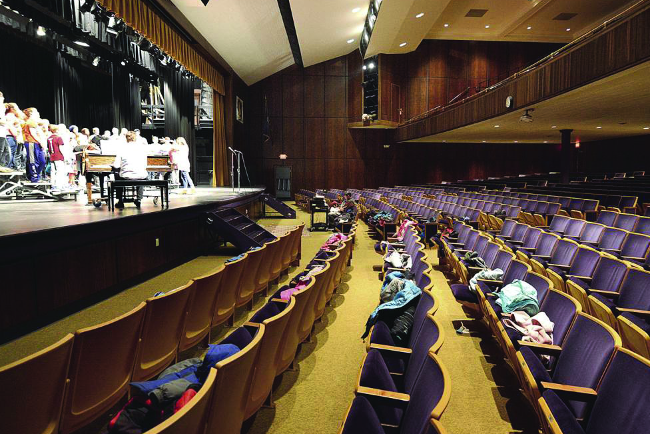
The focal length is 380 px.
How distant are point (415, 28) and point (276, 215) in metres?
8.13

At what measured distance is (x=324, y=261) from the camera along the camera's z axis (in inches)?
140

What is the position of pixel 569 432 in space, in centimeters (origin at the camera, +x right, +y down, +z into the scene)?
(88, 77, 134)

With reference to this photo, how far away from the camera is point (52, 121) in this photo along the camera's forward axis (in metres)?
9.67

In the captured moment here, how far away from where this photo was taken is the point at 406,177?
16.7 metres

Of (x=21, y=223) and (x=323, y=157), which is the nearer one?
(x=21, y=223)

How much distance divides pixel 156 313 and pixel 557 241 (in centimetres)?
365

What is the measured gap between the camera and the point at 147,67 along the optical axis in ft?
32.3

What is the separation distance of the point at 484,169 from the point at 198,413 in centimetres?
1770

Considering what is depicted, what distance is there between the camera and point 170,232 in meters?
4.96

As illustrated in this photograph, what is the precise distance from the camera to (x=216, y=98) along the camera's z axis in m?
11.8

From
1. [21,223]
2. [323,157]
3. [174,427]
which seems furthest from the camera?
[323,157]

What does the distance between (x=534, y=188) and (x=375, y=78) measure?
8244mm

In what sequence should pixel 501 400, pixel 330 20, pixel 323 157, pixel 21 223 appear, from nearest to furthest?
1. pixel 501 400
2. pixel 21 223
3. pixel 330 20
4. pixel 323 157

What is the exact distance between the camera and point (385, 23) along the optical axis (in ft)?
39.3

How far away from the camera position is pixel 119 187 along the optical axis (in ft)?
17.2

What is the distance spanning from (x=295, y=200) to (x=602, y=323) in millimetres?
14238

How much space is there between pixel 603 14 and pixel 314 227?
46.9ft

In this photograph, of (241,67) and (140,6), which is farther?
(241,67)

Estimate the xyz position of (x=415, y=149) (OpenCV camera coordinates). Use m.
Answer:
(4.04, -3.01, 16.58)

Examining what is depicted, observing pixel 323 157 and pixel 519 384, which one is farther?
pixel 323 157

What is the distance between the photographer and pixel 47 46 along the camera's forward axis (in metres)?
9.01

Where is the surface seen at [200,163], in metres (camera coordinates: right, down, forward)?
(-4.48, -1.97, 14.17)
